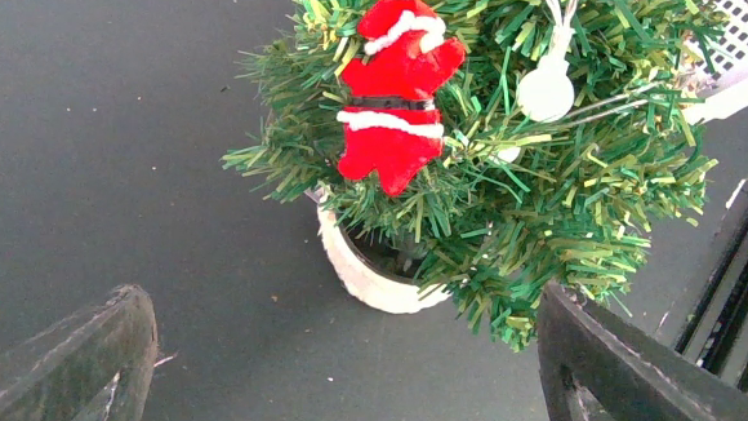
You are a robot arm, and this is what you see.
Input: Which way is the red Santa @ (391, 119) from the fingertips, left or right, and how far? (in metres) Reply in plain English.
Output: For the red Santa @ (391, 119): 0.011 meters right.
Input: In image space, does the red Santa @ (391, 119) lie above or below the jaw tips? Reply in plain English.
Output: The red Santa @ (391, 119) appears above the jaw tips in the frame.
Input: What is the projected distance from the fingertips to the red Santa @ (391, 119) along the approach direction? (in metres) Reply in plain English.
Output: Approx. 0.060 meters.
